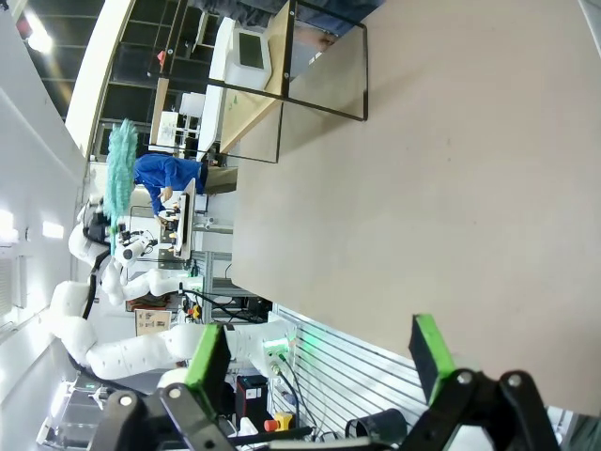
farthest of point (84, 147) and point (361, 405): point (84, 147)
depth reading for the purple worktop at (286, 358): not in this picture
